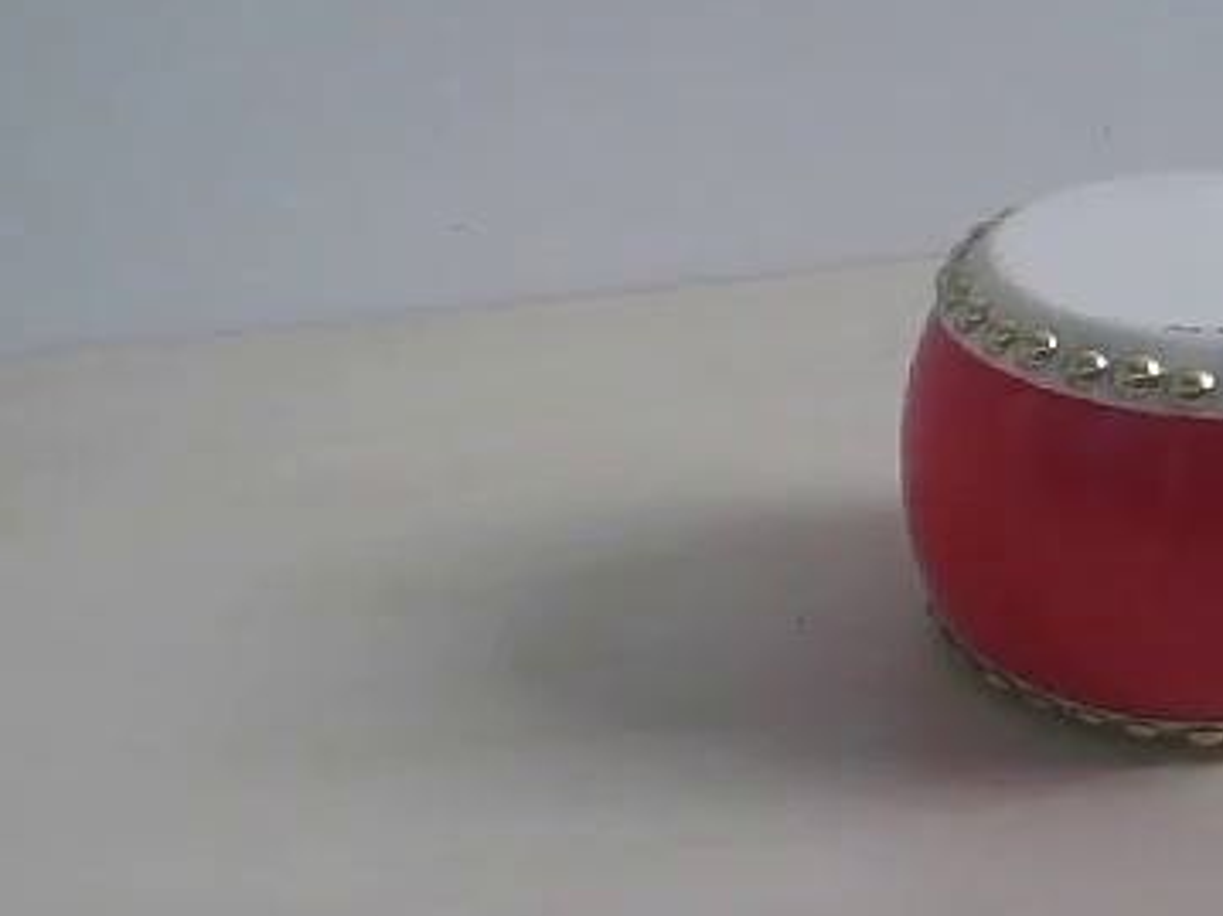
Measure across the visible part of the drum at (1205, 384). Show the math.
Real size ≈ 13.6 cm
Edge pixels: (1205, 175), (1205, 744)
Size in pixels = 744 − 175 = 569 px
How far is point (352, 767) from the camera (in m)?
0.432
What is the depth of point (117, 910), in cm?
39.7
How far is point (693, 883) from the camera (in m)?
0.384
